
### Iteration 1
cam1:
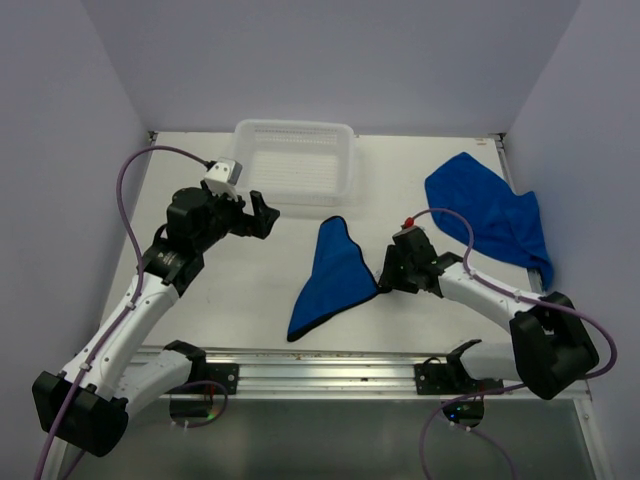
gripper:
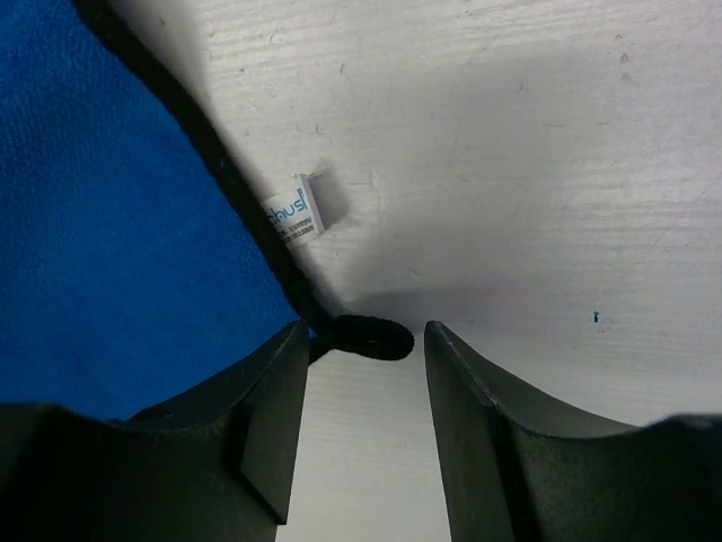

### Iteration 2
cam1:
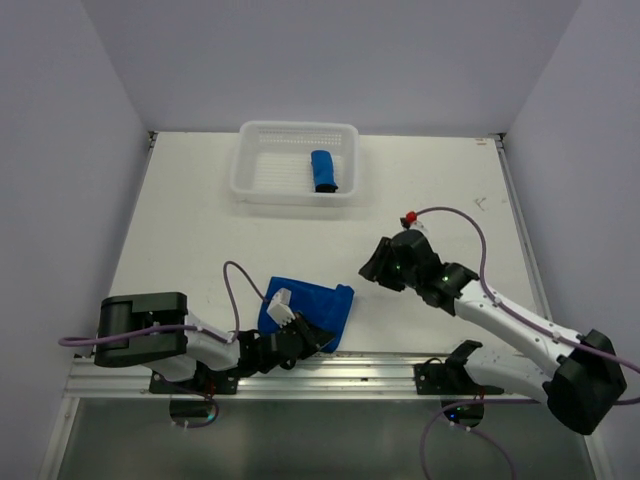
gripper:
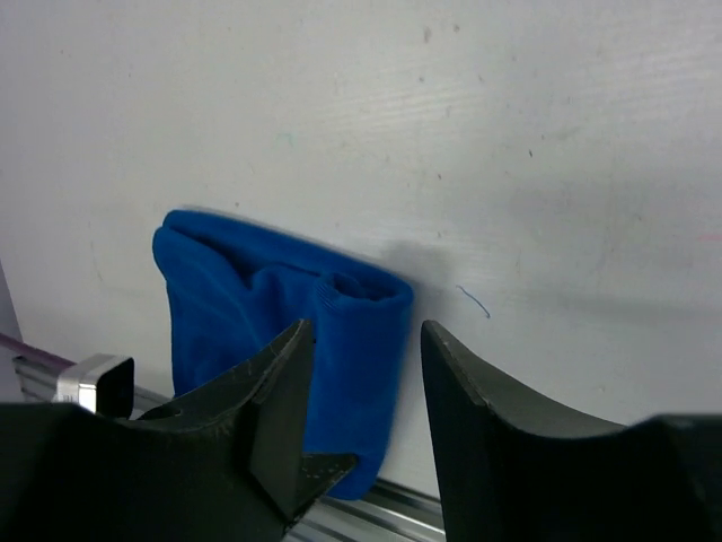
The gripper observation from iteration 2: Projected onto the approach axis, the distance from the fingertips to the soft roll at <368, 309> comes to five centimetres.
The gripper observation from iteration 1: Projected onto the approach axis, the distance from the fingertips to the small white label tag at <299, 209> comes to four centimetres.
